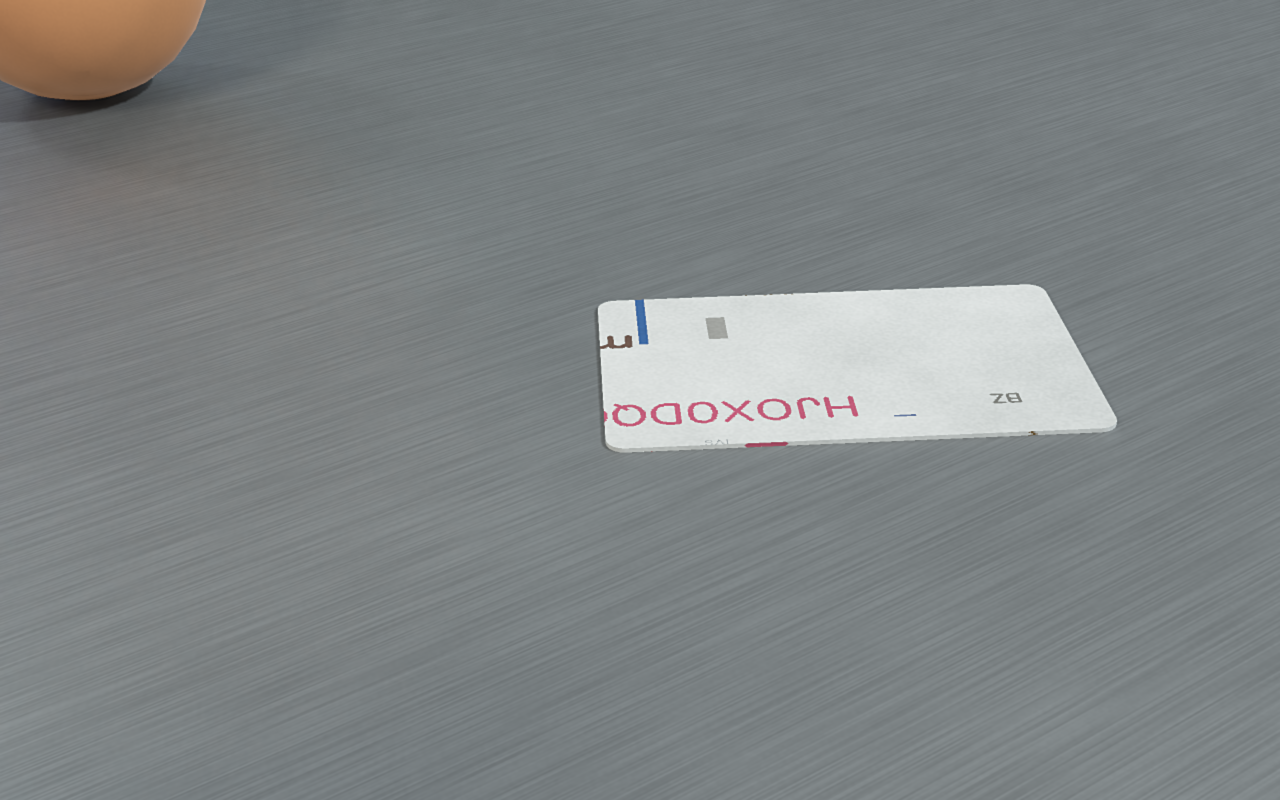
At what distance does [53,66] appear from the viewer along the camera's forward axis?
0.409 metres

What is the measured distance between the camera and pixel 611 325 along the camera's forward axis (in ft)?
1.064

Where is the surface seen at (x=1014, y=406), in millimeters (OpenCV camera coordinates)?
(64, 1, 296)

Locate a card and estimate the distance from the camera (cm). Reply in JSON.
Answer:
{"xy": [842, 369], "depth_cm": 30.8}

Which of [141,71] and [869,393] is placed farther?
[141,71]

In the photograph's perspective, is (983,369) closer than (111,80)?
Yes

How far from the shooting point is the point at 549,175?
389mm

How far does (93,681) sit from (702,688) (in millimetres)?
84

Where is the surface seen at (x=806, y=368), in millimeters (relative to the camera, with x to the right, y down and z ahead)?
(30, -6, 309)

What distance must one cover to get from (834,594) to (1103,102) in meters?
0.215

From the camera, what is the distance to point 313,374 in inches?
12.29

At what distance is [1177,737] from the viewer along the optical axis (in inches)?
8.81

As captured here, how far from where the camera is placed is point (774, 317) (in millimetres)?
326

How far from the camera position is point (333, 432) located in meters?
0.294

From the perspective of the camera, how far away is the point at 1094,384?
301mm

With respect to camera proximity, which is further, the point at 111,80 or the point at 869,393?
the point at 111,80

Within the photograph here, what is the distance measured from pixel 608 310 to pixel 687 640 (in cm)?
10.1
